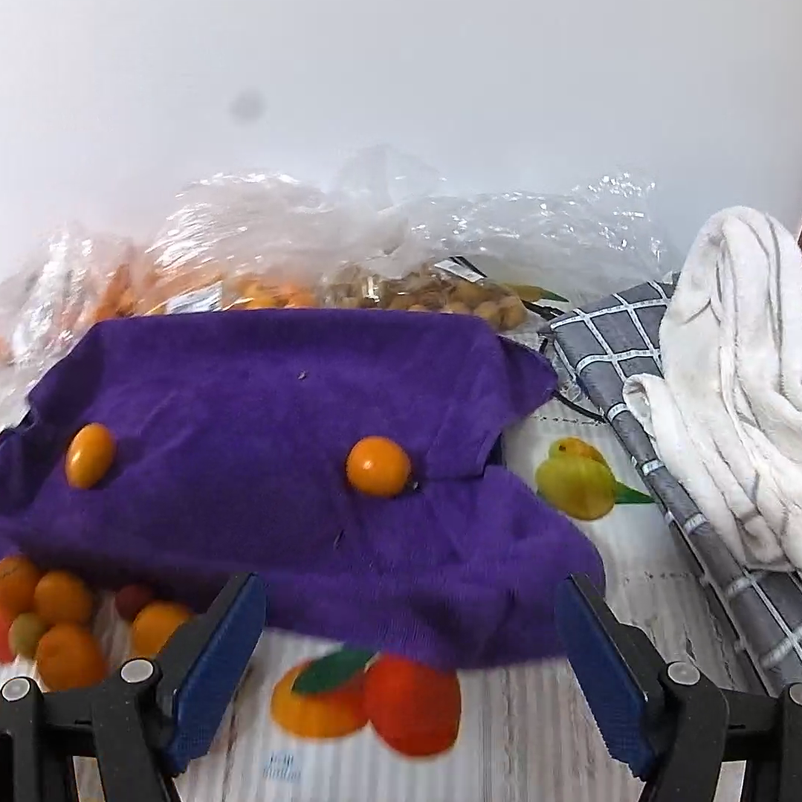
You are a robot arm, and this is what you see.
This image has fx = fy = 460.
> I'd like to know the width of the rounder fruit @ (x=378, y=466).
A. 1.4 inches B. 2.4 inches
A
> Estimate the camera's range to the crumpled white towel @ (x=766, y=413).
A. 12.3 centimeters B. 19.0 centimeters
B
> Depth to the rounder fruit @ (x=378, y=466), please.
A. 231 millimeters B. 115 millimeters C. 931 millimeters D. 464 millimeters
A
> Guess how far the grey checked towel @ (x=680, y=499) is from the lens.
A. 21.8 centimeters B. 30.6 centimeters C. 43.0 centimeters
A
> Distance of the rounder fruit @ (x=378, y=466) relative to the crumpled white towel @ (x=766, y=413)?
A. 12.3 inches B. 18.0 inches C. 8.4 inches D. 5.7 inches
C
